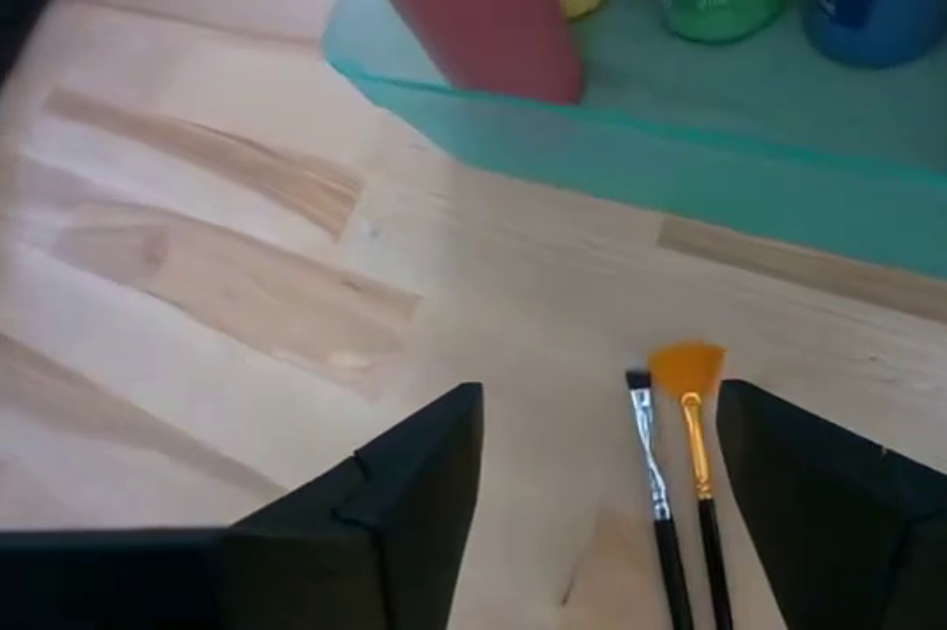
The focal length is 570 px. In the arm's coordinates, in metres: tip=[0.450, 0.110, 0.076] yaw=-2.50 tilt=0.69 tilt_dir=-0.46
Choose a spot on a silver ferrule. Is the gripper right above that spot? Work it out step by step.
Silver ferrule: at (639, 395)
Where the gripper would land: (682, 427)
Offset right in the image ≈ -0.014 m
Offset up in the image ≈ 0.012 m
Image right, in the arm's axes = (cos(yaw), sin(yaw)) = (cos(-2.50), sin(-2.50)) = (-0.801, -0.598)
Image up, in the arm's axes = (-sin(yaw), cos(yaw)) = (0.598, -0.801)
Move = offset right * image right + offset up * image up = -0.014 * (-0.801, -0.598) + 0.012 * (0.598, -0.801) = (0.018, -0.001) m
New position = tip + move = (0.450, 0.110) + (0.018, -0.001) = (0.468, 0.109) m
Distance to move = sqrt(0.018^2 + (-0.001)^2) = 0.018 m
Lined up (within 0.02 m)? 0.018 < 0.02, so yes
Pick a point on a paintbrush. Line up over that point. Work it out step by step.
Paintbrush: at (687, 363)
Where the gripper would land: (682, 427)
Offset right in the image ≈ 0.002 m
Offset up in the image ≈ 0.021 m
Image right, in the arm's axes = (cos(yaw), sin(yaw)) = (cos(-2.50), sin(-2.50)) = (-0.801, -0.598)
Image up, in the arm's axes = (-sin(yaw), cos(yaw)) = (0.598, -0.801)
Move = offset right * image right + offset up * image up = 0.002 * (-0.801, -0.598) + 0.021 * (0.598, -0.801) = (0.011, -0.018) m
New position = tip + move = (0.450, 0.110) + (0.011, -0.018) = (0.461, 0.092) m
Distance to move = sqrt(0.011^2 + (-0.018)^2) = 0.021 m
Lined up already (within 0.02 m)? 0.021 >= 0.02, so no
